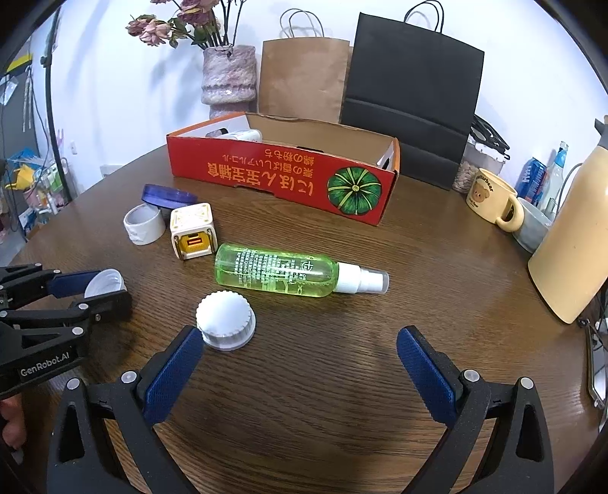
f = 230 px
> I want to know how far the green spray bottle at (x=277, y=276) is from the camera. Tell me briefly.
15.6 centimeters, roughly.
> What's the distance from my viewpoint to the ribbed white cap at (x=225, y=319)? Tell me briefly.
13.6 centimeters, roughly.
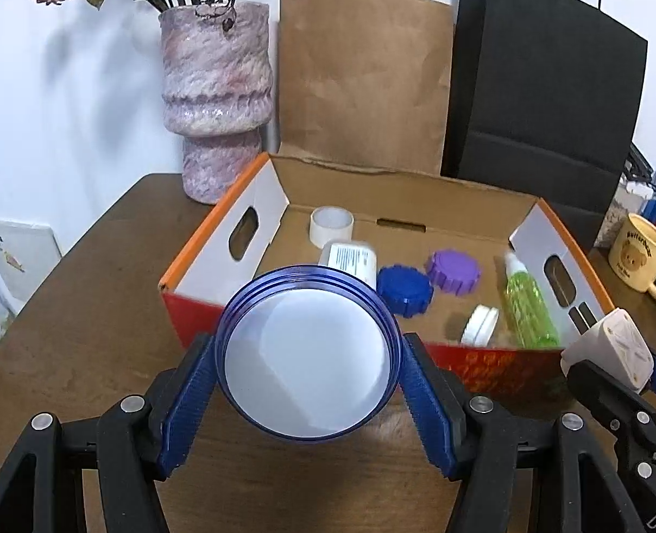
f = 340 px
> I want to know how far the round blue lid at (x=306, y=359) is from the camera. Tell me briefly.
12.2 centimeters, roughly.
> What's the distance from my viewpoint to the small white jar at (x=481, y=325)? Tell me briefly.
22.4 centimeters, roughly.
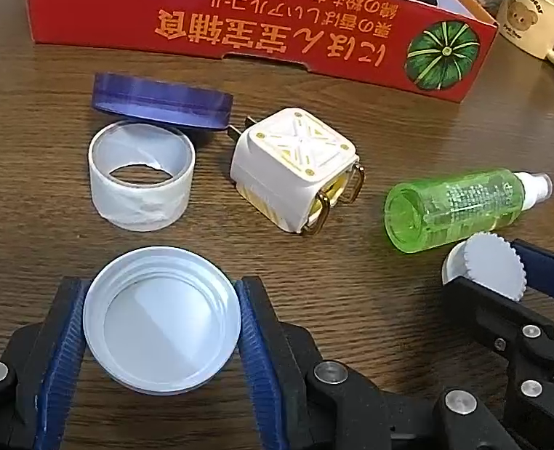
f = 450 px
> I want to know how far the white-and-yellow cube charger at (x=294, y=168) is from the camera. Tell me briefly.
17.7 centimeters, roughly.
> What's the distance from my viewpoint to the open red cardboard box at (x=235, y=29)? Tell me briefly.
25.9 centimeters, roughly.
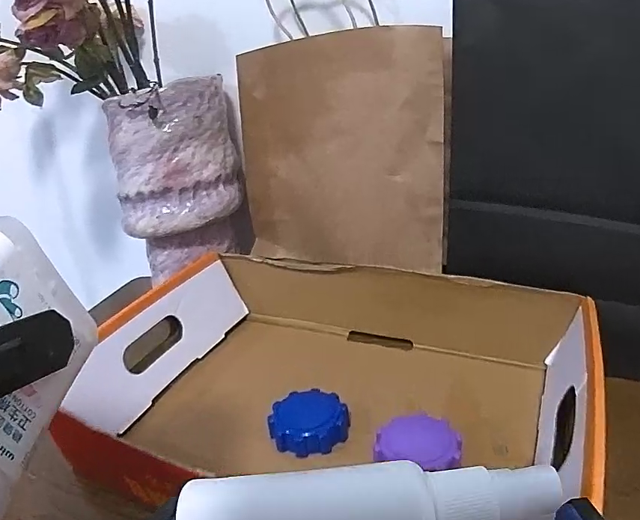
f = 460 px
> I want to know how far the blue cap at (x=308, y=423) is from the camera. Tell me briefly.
27.0 centimeters, roughly.
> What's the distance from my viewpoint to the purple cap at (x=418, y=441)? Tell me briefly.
24.5 centimeters, roughly.
